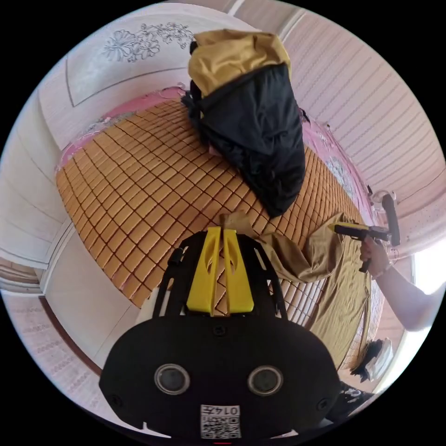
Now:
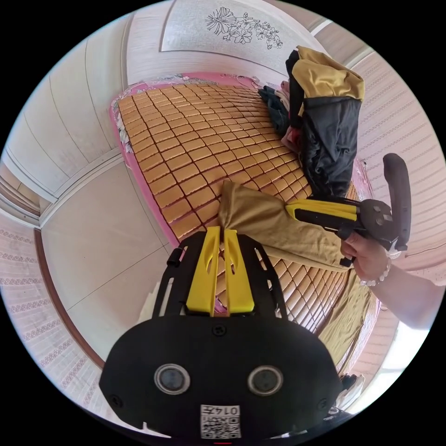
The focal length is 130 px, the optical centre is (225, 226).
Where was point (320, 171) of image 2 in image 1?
[260, 169]
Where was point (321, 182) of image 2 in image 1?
[265, 181]
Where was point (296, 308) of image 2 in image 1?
hidden
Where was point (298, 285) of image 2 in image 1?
hidden
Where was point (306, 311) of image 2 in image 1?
hidden
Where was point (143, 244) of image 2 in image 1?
hidden
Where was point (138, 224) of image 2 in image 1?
hidden
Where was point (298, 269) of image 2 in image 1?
hidden
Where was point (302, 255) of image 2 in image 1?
hidden
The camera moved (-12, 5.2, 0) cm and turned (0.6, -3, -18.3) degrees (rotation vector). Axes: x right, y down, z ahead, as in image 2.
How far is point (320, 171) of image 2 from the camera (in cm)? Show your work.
Same point in image 1: (260, 169)
Lens distortion: too large to triangulate
Depth by eye ~ 26.9 cm
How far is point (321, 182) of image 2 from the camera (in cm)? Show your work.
Same point in image 1: (265, 181)
Lens distortion: too large to triangulate
Depth by eye ~ 27.7 cm
